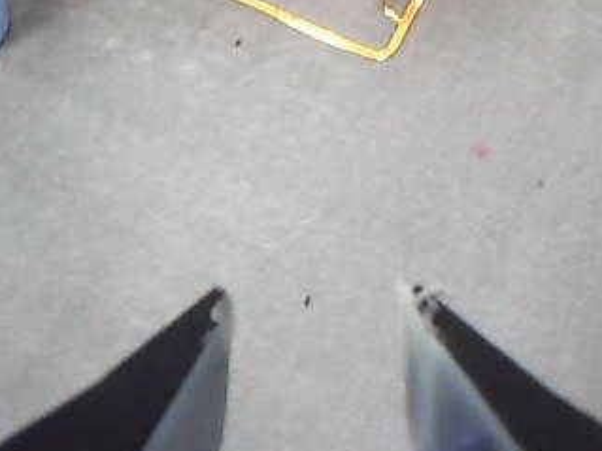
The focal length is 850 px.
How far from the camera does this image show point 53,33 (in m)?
0.502

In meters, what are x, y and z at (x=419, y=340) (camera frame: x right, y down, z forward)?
(0.016, 0.016, 0.119)

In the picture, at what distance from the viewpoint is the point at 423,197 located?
470 mm

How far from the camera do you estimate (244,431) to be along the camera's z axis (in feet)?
1.393

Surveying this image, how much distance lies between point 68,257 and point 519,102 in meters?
0.268

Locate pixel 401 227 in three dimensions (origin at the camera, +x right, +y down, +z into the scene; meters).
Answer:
(0.055, 0.001, 0.464)

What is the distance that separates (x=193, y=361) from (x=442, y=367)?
0.101 feet

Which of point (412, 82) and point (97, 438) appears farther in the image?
point (412, 82)

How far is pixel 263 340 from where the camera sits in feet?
1.444

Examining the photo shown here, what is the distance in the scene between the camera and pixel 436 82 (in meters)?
0.496

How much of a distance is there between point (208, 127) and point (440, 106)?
0.444ft

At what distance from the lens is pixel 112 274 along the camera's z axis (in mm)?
450

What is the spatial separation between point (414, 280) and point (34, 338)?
0.195m

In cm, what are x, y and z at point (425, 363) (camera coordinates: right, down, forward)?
(1.7, 1.9, 11.7)

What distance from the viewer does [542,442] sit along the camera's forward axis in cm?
8.8

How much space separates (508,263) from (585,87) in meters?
0.124

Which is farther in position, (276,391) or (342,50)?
(342,50)

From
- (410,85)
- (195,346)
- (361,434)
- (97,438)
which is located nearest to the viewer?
(97,438)

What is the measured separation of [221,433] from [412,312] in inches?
1.27

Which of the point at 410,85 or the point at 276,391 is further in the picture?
the point at 410,85

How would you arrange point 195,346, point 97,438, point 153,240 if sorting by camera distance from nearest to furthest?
point 97,438
point 195,346
point 153,240

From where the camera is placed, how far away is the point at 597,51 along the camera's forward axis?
50.6cm

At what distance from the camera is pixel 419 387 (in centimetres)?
12.1
